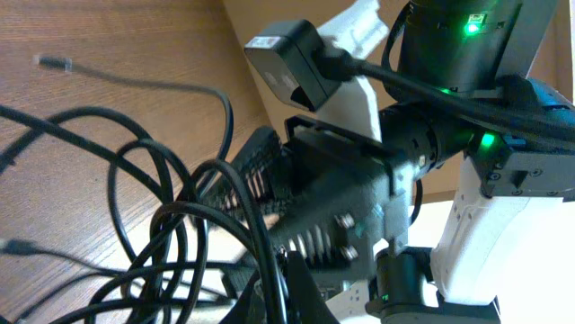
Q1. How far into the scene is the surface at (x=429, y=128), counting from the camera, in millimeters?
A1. 192mm.

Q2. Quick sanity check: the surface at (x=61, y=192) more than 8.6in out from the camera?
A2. Yep.

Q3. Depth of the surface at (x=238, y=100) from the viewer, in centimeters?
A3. 80.4cm.

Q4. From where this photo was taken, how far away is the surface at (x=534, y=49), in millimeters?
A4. 167mm.

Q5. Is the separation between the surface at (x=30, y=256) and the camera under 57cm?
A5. Yep.

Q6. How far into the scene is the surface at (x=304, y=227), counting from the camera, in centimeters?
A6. 13.4cm.

